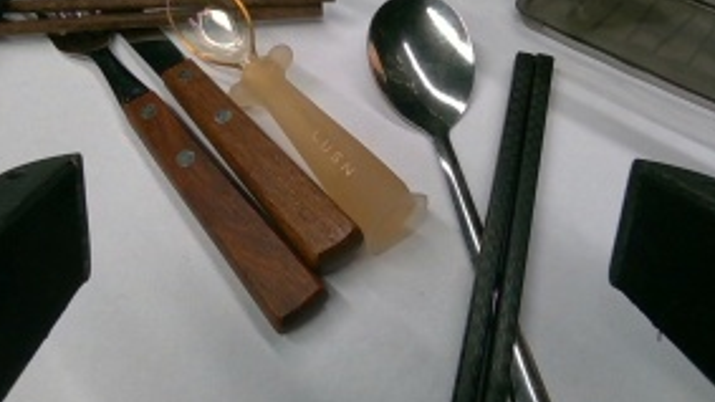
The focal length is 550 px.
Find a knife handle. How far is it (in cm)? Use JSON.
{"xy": [286, 289], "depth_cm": 13.7}
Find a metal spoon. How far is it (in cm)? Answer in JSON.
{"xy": [420, 54], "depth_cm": 18.6}
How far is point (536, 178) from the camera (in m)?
0.158
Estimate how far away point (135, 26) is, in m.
0.225
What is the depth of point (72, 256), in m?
0.082
